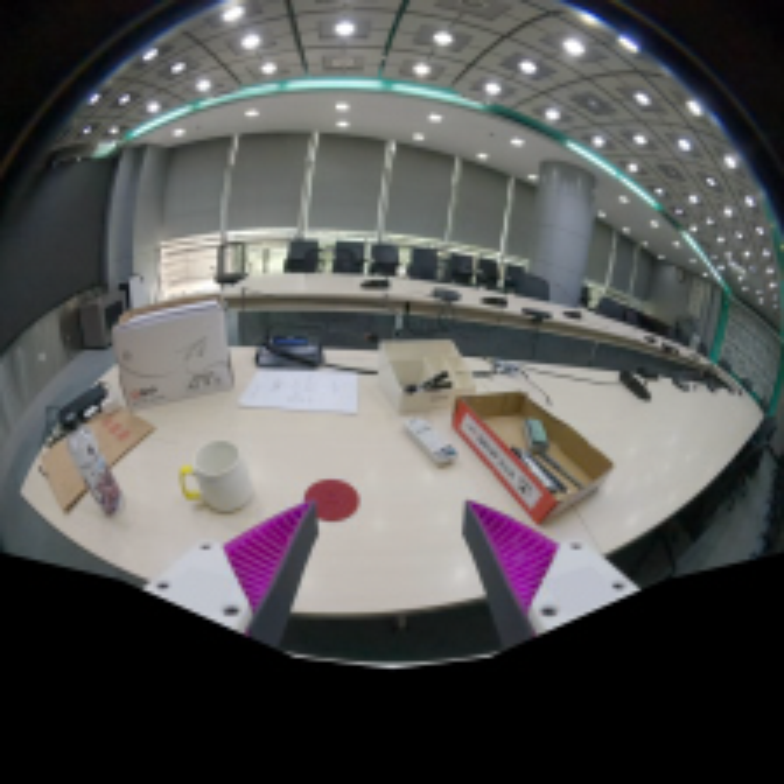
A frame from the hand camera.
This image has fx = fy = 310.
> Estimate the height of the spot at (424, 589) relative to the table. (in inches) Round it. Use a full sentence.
Relative to the table, the height of the spot at (424, 589) is 0 inches.
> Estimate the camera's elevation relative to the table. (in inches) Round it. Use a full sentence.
The camera is 16 inches above the table.
